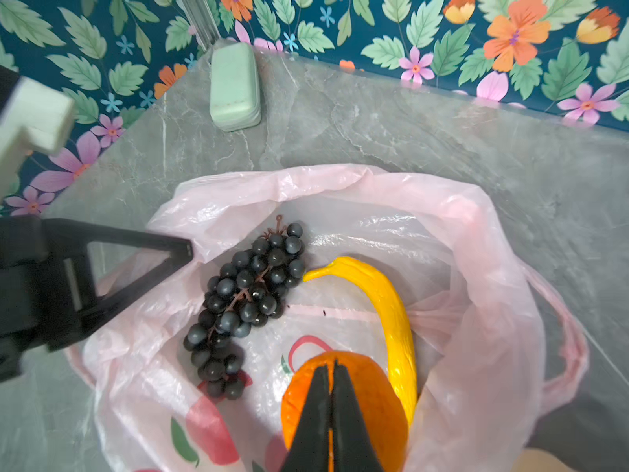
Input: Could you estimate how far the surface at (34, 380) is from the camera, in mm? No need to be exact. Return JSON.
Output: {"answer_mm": 321}
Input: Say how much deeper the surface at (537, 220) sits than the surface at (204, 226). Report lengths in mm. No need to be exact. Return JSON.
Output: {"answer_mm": 90}
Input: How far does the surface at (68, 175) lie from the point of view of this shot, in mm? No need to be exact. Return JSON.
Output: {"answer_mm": 515}
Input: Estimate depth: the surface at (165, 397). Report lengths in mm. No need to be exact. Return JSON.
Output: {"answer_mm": 230}
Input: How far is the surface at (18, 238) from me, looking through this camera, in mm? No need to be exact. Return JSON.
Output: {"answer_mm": 127}
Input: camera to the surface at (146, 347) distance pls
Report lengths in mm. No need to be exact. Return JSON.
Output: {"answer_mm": 224}
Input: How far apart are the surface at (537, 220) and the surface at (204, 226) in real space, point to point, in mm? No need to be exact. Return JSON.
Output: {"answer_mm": 359}
